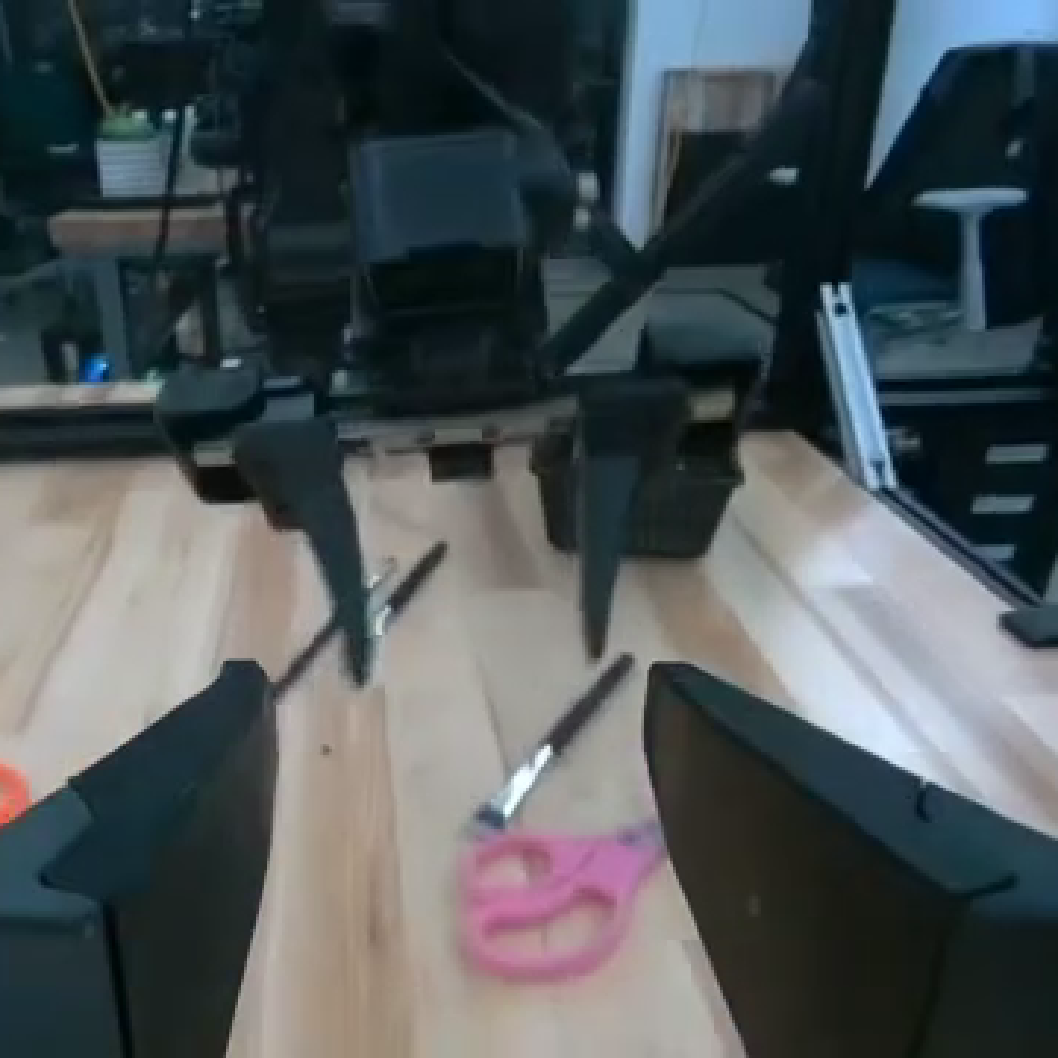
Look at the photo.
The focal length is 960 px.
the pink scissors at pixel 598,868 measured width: 6 centimeters
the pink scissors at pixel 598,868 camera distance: 33 centimeters
